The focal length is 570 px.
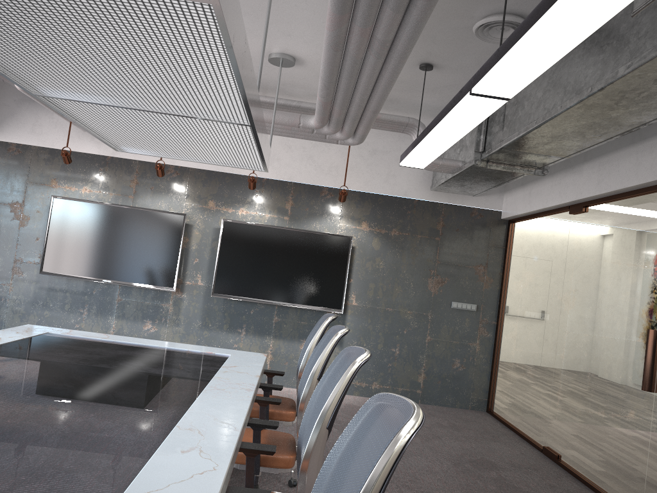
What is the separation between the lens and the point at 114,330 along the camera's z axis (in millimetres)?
6933

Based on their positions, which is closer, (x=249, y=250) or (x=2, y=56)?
(x=2, y=56)

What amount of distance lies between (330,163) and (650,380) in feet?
14.2

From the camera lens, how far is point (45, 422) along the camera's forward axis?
2.18 metres

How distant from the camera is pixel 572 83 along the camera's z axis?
3.56 meters

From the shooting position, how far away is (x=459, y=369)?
715 cm

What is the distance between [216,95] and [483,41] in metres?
2.31

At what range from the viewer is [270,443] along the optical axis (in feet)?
10.6

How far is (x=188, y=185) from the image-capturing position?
278 inches

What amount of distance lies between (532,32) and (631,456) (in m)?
3.44

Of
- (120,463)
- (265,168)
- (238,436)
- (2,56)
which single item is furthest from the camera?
(265,168)

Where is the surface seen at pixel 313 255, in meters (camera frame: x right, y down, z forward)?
(-0.18, 0.11, 6.98)

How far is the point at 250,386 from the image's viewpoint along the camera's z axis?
328 centimetres

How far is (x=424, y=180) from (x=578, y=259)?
238 cm

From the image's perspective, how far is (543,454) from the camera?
216 inches

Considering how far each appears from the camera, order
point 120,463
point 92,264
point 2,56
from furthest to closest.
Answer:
point 92,264 → point 2,56 → point 120,463

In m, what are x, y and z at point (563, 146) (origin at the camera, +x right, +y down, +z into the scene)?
(1.83, -0.78, 4.44)

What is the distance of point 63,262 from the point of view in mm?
6810

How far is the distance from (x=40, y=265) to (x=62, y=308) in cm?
58

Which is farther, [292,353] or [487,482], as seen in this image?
[292,353]

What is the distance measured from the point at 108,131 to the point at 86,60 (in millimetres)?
1713

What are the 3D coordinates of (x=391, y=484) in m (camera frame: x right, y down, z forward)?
(0.45, 1.73, 4.13)

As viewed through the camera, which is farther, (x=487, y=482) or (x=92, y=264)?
(x=92, y=264)
